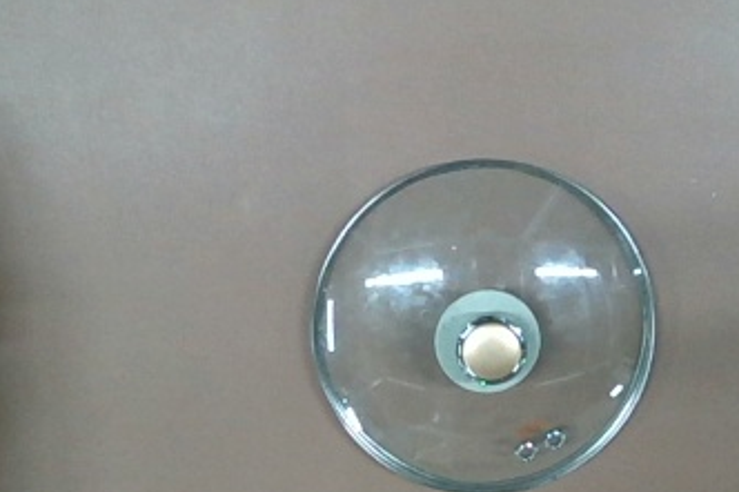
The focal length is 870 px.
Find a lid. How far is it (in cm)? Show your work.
Location: (486, 308)
Edge pixels: (312, 327), (653, 327)
Span in pixels = 653 - 312 = 341 px
Real span ≈ 24.0 cm
Depth = focal length · real span / span in pixels = 870 · 24.0 / 341 = 61.2 cm
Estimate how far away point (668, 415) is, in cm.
61.7
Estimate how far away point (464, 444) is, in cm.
62.0
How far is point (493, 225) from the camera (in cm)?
60.0
